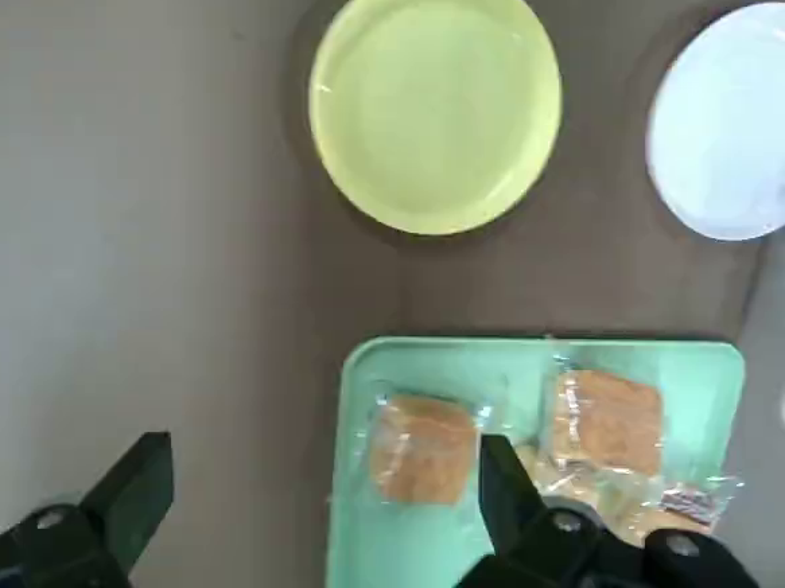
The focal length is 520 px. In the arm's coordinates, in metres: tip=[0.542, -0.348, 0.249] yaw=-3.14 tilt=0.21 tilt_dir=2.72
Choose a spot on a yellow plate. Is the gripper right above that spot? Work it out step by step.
Yellow plate: pixel (436, 77)
Spot straight below the gripper: (288, 270)
Gap right in the picture ≈ 0.113 m
Gap up in the picture ≈ 0.142 m
Picture right, in the arm's axes = (cos(yaw), sin(yaw)) = (cos(-3.14), sin(-3.14)) = (-1.000, -0.002)
Picture up, in the arm's axes = (-sin(yaw), cos(yaw)) = (0.002, -1.000)
Move = gap right · picture right + gap up · picture up = 0.113 · (-1.000, -0.002) + 0.142 · (0.002, -1.000) = (-0.113, -0.142) m
Goal = tip + move = (0.542, -0.348) + (-0.113, -0.142) = (0.429, -0.490) m
Length of the move = √((-0.113)² + (-0.142)²) = 0.181 m
Lined up (within 0.02 m)? 0.181 ≥ 0.02, so no
